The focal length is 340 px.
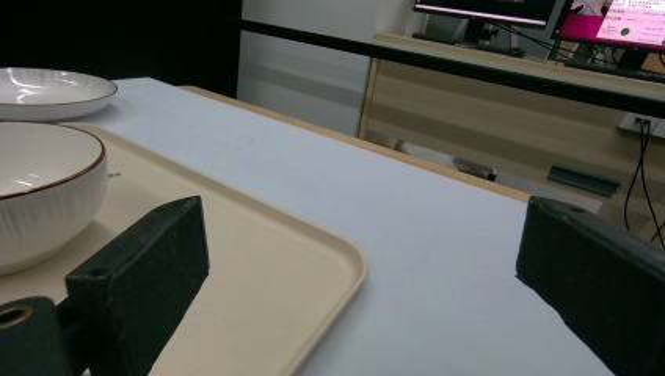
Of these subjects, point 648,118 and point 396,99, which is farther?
point 396,99

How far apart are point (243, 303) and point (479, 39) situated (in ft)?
5.605

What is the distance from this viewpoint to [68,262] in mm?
212

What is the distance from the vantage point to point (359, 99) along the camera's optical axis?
1.495m

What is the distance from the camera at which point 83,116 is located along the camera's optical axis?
436 mm

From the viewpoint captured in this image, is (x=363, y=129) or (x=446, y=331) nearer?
(x=446, y=331)

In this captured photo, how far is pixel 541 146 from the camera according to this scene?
1.214 metres

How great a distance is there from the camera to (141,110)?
49.6 centimetres

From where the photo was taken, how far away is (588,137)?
113.0cm

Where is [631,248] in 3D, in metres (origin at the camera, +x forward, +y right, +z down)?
(0.065, 0.058, 0.012)

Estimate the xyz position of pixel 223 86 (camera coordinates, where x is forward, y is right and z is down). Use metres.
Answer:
(1.534, -0.489, -0.455)

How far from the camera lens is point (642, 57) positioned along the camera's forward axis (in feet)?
4.342

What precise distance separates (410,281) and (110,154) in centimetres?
32.0

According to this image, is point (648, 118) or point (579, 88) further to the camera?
point (648, 118)

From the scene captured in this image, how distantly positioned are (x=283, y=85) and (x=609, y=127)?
4.278 ft

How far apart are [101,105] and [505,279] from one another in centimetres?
49.1

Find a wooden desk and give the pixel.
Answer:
[499, 90]

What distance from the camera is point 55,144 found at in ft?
0.796
